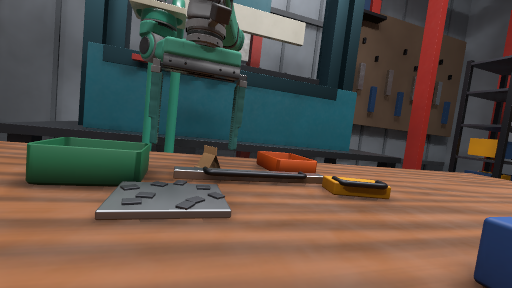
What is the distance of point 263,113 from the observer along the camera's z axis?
2154mm

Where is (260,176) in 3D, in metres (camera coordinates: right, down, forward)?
(0.008, 0.055, 0.395)

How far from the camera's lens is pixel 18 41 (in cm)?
283.7

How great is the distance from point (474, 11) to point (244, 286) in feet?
24.215

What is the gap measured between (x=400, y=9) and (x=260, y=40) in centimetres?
381.7

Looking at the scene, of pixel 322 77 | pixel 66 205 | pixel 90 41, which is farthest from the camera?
pixel 322 77

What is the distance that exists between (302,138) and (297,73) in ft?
6.787

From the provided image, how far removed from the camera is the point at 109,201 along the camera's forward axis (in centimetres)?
22.3

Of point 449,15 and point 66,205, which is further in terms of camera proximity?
point 449,15

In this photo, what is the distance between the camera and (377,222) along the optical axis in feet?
0.903

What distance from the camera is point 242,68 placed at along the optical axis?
2.081 metres

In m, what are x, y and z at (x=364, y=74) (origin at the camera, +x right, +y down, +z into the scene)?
(1.889, -1.210, 4.082)

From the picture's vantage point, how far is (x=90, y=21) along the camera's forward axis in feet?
6.053

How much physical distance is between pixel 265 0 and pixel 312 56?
6.307ft

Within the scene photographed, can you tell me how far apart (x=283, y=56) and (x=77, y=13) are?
9.427 feet

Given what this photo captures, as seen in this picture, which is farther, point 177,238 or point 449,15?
point 449,15

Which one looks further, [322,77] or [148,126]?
[322,77]

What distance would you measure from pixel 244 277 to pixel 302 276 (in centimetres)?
3.9

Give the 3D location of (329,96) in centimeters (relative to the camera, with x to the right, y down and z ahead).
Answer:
(73.3, -47.4, 233.8)

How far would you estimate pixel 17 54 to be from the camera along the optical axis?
2846mm

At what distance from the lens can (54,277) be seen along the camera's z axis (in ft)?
0.425

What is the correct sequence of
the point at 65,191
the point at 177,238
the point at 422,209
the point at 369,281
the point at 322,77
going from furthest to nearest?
the point at 322,77 > the point at 422,209 > the point at 65,191 > the point at 177,238 > the point at 369,281

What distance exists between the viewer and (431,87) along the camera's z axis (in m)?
3.166
